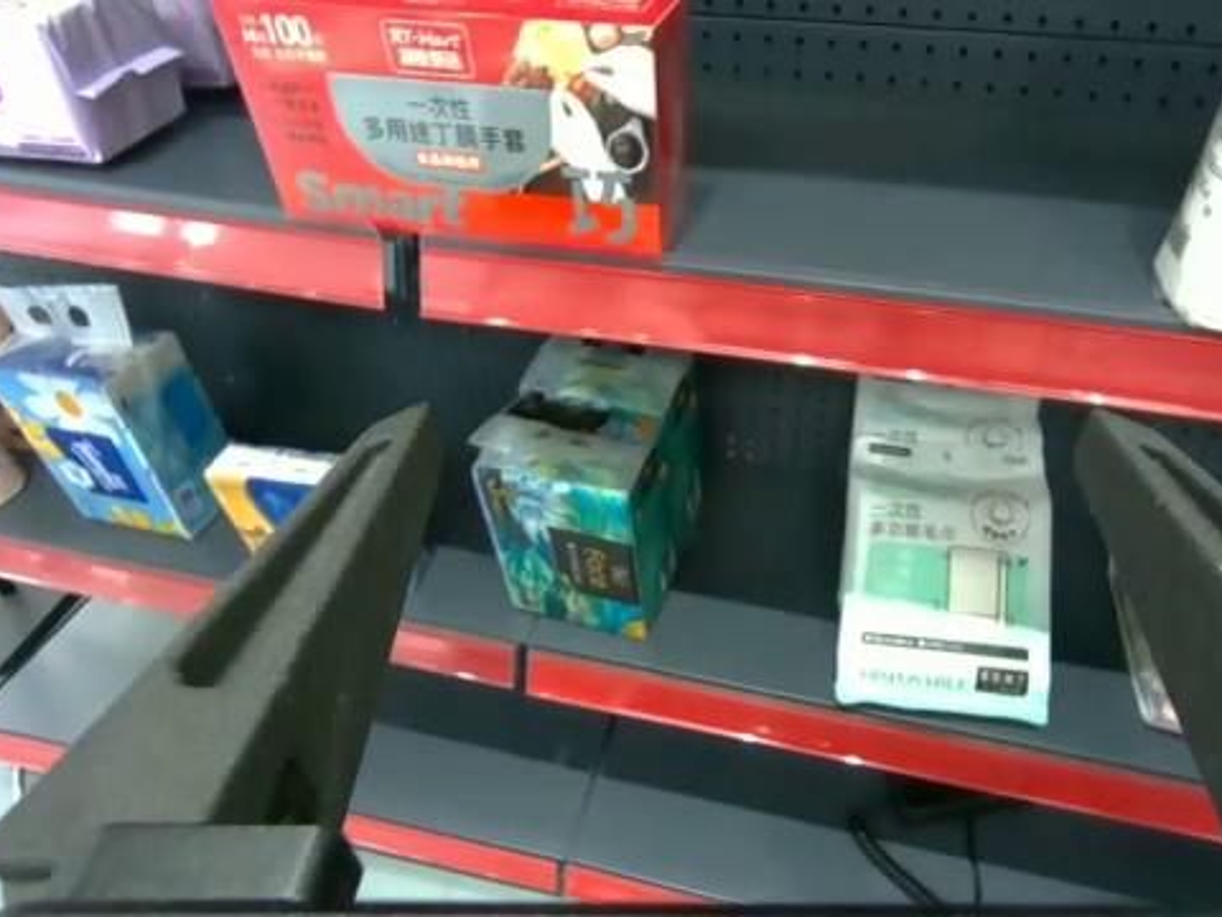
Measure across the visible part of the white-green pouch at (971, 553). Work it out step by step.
Real size ≈ 16.5 cm
Endpoints: (847, 544), (1050, 559)
Size in the image = √((1050 − 847)² + (559 − 544)²) = 204 px
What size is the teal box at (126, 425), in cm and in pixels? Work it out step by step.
Real size ≈ 18.7 cm
Endpoints: (69, 342), (197, 529)
Size in the image = √((197 − 69)² + (529 − 342)²) = 227 px
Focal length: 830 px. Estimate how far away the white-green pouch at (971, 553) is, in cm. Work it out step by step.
Depth = focal length × real size / size in the image = 830 × 16.5 / 204 = 67.1 cm
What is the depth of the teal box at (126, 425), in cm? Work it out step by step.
Depth = focal length × real size / size in the image = 830 × 18.7 / 227 = 68.4 cm
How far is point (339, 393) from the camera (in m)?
0.897
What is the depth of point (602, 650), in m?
0.703
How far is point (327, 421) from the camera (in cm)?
92.5
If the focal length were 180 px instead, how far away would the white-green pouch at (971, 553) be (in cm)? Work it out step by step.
Depth = focal length × real size / size in the image = 180 × 16.5 / 204 = 14.6 cm
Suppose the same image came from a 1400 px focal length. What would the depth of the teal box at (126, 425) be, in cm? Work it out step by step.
Depth = focal length × real size / size in the image = 1400 × 18.7 / 227 = 115.3 cm
